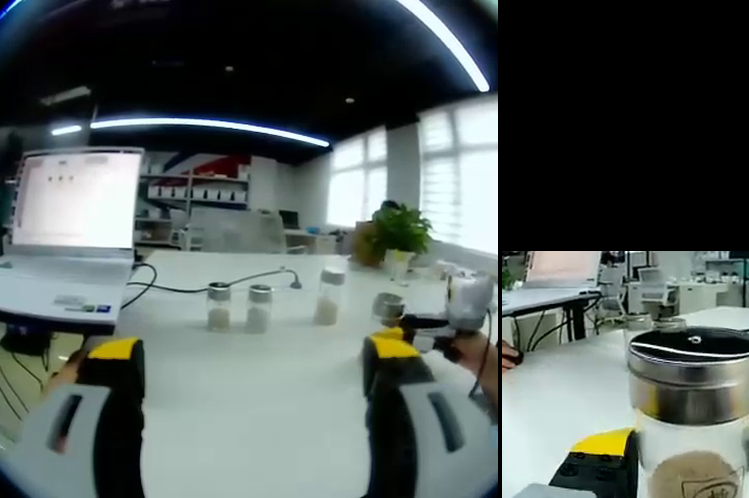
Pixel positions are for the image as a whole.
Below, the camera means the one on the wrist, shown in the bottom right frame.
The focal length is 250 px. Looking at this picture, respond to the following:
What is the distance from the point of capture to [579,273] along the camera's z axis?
0.57 m

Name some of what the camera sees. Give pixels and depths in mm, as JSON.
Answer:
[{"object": "seasoning bottle", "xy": [695, 433], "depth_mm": 84}]

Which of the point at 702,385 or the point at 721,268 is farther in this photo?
the point at 721,268

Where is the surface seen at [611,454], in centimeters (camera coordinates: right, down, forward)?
(-0.7, 3.1, 9.5)

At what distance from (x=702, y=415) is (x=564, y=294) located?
0.48 meters

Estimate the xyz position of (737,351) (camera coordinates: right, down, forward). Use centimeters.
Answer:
(3.7, -0.7, 7.9)

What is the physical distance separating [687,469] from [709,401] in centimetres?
3.1

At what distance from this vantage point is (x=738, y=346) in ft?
0.27

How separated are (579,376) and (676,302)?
352.5 cm

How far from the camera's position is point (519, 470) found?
205 mm

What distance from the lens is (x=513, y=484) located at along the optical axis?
189mm

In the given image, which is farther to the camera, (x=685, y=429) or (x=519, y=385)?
(x=519, y=385)

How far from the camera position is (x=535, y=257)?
2.271ft

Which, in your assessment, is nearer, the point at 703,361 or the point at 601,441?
the point at 703,361

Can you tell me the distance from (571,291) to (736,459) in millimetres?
517

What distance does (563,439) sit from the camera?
0.25m

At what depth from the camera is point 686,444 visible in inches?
3.40

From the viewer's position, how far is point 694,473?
0.296 ft
